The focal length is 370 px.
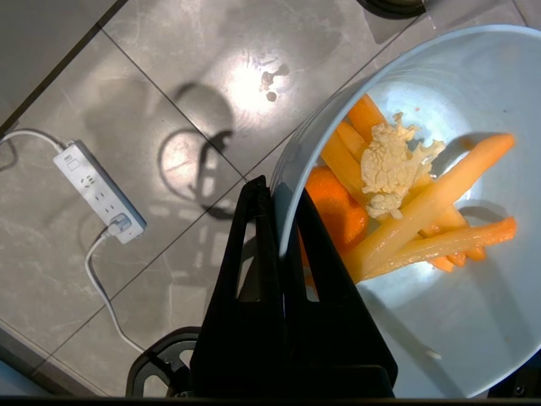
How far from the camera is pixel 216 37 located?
0.654 m

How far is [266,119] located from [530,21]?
54.3cm

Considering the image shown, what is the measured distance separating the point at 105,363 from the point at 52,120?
1.833 ft

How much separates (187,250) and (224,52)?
399mm

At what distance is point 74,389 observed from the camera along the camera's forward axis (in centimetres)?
83.7

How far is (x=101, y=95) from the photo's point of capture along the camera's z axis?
65.1 cm

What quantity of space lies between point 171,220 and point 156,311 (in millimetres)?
222

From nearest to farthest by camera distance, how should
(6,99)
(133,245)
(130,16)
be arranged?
(6,99), (130,16), (133,245)

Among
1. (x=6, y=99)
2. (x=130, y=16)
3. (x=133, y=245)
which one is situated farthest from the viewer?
(x=133, y=245)

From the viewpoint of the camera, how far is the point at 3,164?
0.656 meters

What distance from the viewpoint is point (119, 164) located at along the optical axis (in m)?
0.693

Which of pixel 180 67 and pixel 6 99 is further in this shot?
pixel 180 67

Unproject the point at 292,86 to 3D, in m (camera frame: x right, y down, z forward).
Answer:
(0.040, -0.221, 0.702)

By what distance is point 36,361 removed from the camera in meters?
0.796

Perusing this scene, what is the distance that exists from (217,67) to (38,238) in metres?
0.498

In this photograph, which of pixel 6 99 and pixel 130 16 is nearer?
pixel 6 99

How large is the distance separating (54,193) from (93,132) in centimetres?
14.9

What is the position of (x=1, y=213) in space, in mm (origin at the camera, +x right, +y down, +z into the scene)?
(-536, 22, 683)

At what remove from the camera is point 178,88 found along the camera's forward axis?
67.0cm

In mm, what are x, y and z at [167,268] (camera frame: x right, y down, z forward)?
(-223, 140, 773)

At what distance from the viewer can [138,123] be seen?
2.219 feet

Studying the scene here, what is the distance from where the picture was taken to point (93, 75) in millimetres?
640
